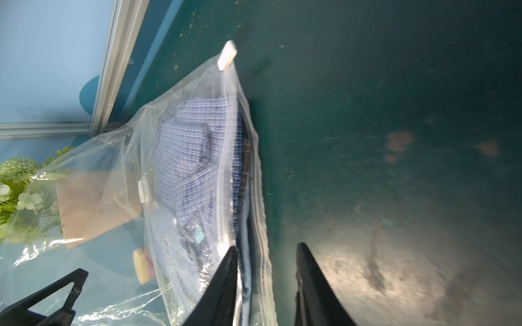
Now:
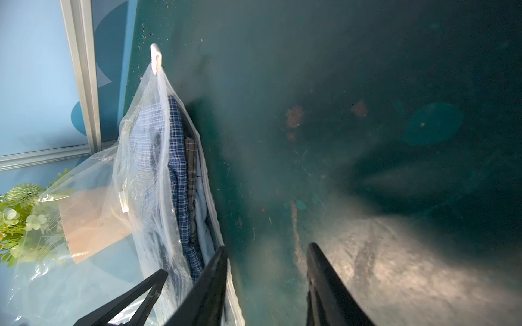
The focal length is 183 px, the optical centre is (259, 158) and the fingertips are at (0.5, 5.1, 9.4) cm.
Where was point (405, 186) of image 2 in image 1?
out of view
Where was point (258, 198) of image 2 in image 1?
[328, 210]
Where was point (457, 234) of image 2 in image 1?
out of view
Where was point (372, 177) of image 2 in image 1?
[490, 210]
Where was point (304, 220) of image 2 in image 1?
[388, 237]
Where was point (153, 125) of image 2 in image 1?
[207, 120]
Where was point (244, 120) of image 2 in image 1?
[325, 133]
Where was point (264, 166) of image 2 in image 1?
[344, 181]
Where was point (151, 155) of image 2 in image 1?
[201, 150]
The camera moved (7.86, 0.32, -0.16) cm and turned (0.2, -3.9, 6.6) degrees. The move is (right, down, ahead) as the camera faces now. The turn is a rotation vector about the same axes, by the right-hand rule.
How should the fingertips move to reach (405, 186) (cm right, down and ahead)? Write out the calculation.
Same point in image 1: out of view, so can't triangulate
Depth: about 8.5 cm
Right of the camera = (x - centre x) * depth / focal length = (405 - 259) * 8.5 / 183 = 6.8 cm
Down from the camera = (y - centre y) * depth / focal length = (186 - 158) * 8.5 / 183 = 1.3 cm
Offset = (right, down, depth) - fingertips = (6.8, 1.3, 8.5) - (0.5, 5.1, 9.4) = (6.3, -3.8, -0.9) cm
Would closing now pinch that exact spot? no
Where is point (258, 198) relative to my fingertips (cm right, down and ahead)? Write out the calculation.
Same point in image 1: (328, 210)
Lens distortion: small
Corrected for the turn = (328, 210) rotated by (-0.2, 3.9, -6.6) degrees = (348, 203)
Parallax in x = 348 - 258 = 90 px
Pixels from centre = 348 - 259 = 89 px
Depth = (focal length * move right - pixels from centre * move ahead) / parallax = (183 * 7.86 - 89 * (-0.16)) / 90 = (1438.38 - (-14.24)) / 90 = 1452.62 / 90 = 16.1 cm
Right of the camera: about -0.1 cm
Down from the camera: about 3.3 cm
Offset = (right, down, depth) - fingertips = (-0.1, 3.3, 16.1) - (0.5, 5.1, 9.4) = (-0.6, -1.8, 6.7) cm
Would closing now pinch that exact spot? no
